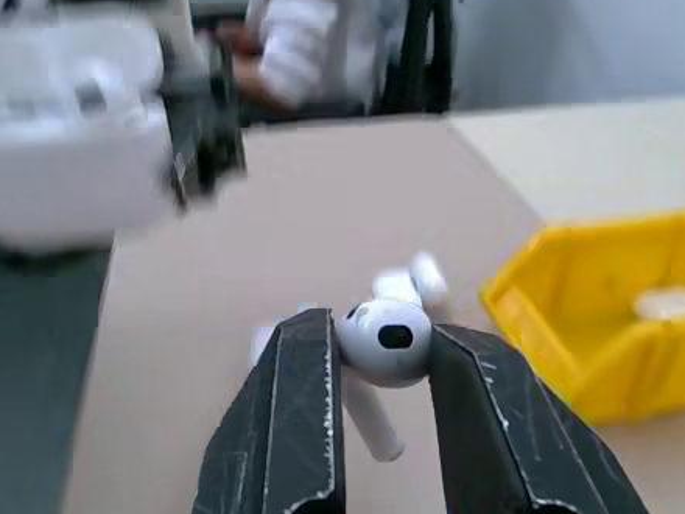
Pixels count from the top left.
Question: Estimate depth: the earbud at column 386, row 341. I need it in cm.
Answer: Depth: 9.6 cm.

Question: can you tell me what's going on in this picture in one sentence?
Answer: a dark two-fingered gripper is holding a white earbud above a table, with more small white pieces and a yellow bin nearby and a person blurred in the background.

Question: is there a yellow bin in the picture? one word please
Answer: yes

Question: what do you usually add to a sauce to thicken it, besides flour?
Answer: a cornstarch slurry

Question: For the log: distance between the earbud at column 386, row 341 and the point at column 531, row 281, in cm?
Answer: Around 31.8 cm, point to point.

